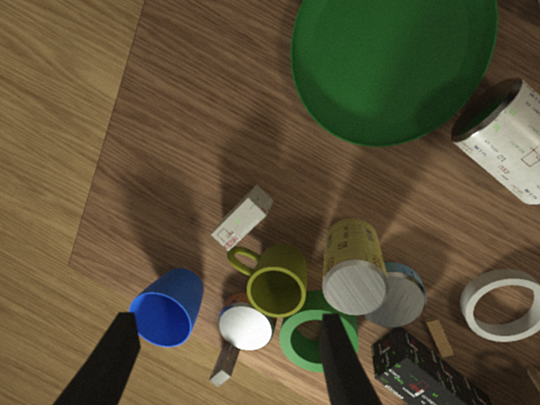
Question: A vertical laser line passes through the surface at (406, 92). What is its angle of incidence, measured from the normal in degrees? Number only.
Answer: 0

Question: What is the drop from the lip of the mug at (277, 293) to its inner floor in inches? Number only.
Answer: 2.5

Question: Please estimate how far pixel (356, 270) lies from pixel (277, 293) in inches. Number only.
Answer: 6.5

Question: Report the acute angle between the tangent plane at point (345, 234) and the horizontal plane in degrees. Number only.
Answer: 90

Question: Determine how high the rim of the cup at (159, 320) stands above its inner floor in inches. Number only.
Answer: 3.4

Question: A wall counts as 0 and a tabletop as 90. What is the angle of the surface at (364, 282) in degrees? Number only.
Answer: 90

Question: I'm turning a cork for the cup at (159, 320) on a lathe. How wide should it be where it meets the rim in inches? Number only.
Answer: 3.4

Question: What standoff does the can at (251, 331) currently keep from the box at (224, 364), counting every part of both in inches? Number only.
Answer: 0.6

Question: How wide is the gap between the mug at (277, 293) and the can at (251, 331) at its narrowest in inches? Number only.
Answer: 1.0

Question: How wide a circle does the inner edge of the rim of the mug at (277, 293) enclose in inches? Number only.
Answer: 2.5

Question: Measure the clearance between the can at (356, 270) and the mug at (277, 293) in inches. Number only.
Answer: 1.2

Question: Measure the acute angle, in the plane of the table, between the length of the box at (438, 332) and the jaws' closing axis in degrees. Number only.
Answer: 61

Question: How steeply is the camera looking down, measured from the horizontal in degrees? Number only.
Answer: 69

